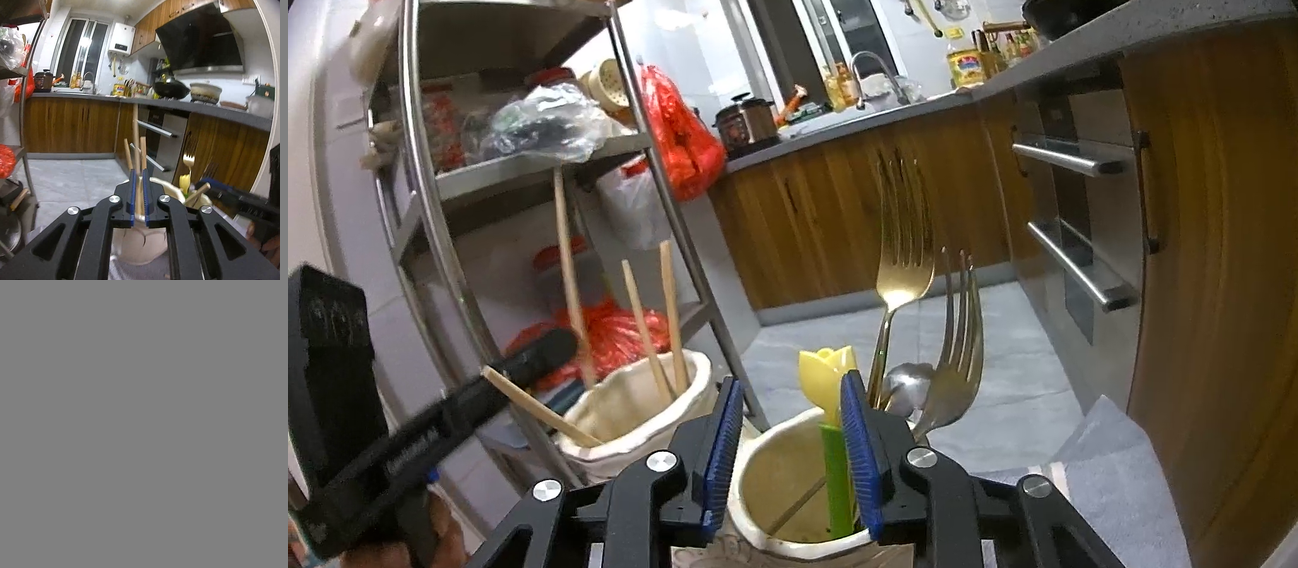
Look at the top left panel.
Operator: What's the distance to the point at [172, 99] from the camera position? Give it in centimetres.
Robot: 112.5 centimetres
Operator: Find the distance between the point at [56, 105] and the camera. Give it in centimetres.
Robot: 118.2 centimetres
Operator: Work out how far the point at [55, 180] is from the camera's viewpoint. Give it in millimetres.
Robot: 1004 millimetres
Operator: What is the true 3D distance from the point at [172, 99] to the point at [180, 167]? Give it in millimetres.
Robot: 676 millimetres
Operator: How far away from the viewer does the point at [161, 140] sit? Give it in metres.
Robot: 0.834 metres
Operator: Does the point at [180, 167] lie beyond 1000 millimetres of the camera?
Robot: no
